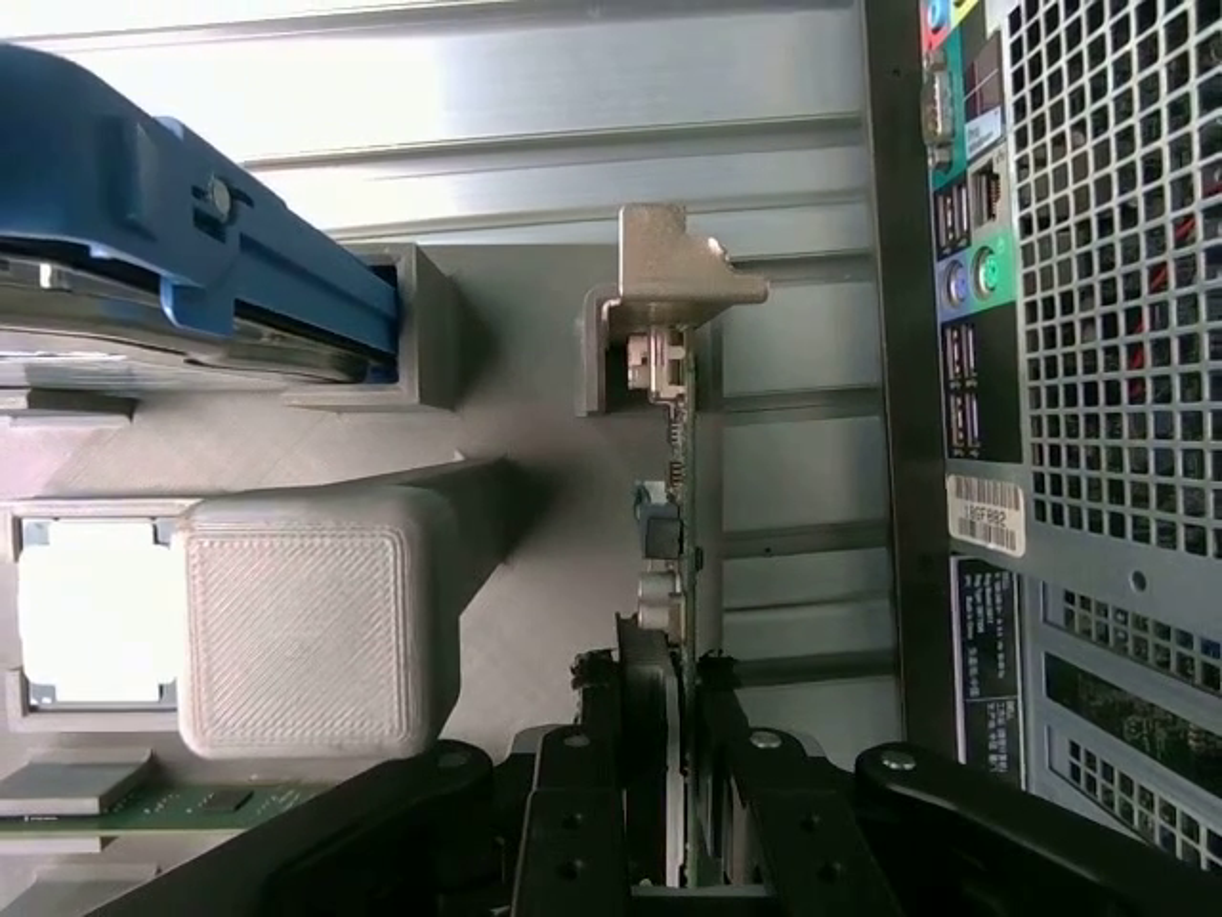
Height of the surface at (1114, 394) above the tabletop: 8.2 cm
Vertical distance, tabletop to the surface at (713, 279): 11.4 cm
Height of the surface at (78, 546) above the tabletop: 1.5 cm
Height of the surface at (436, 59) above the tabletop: 0.0 cm
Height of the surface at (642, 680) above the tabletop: 7.6 cm
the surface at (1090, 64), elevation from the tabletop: 8.3 cm
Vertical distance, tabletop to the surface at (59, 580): 1.6 cm
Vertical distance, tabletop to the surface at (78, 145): 15.2 cm
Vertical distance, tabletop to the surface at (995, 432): 4.2 cm
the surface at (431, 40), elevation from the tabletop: 0.0 cm
